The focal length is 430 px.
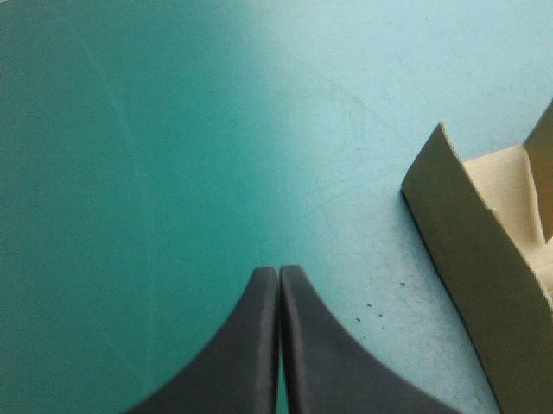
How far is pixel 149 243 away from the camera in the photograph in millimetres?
354

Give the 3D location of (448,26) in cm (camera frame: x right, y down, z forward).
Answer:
(15.6, -14.3, 38.5)

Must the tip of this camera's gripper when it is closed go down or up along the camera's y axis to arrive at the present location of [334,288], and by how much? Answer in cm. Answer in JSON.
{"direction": "down", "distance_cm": 4.7}

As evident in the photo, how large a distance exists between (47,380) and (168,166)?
18.9cm

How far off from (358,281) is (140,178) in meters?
0.204

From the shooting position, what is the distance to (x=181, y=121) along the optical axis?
0.390m

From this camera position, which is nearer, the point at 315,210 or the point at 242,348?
the point at 242,348

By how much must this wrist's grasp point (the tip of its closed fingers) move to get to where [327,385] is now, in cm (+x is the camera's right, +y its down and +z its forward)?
(0.6, -0.2, -5.6)

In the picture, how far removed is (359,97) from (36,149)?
0.299 meters

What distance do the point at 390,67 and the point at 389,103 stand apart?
36mm

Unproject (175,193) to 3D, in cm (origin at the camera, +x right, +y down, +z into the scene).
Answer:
(-8.3, 0.7, 36.6)

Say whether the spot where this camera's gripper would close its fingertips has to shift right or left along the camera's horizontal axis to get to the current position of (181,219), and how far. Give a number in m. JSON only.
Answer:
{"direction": "left", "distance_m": 0.078}

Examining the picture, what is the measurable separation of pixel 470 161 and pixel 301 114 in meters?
0.142

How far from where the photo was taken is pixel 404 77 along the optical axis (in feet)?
1.229

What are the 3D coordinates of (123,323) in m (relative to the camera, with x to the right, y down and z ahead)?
(-0.116, 0.108, 0.334)

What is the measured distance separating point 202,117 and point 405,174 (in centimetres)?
18.4

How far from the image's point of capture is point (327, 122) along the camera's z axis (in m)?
0.371

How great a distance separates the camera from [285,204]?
0.352 meters

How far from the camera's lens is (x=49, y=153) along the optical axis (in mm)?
397

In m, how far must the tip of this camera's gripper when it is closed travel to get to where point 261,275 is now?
0.014

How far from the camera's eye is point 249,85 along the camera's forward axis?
39.3 cm

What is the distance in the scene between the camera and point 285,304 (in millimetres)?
95

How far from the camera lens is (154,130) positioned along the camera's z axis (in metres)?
0.390
